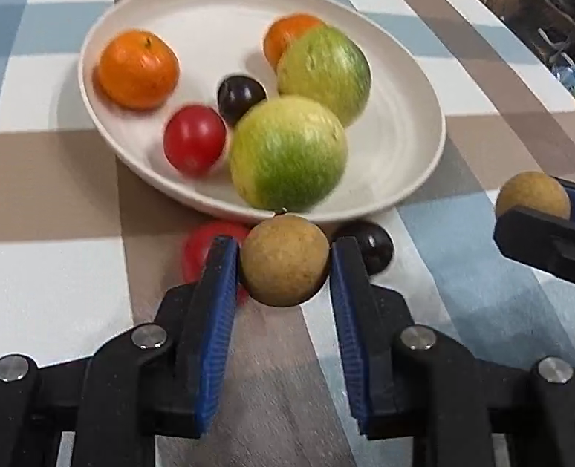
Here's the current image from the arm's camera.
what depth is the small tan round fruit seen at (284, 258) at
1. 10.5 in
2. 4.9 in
2. 4.9 in

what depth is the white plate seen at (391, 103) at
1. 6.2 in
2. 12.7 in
2. 12.7 in

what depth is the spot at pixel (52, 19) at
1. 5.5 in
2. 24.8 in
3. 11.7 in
3. 11.7 in

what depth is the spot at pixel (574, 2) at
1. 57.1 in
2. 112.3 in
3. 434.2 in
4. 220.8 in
1. 57.1 in

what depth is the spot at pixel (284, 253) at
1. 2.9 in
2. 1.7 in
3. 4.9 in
3. 4.9 in

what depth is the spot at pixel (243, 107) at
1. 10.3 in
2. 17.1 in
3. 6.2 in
1. 10.3 in

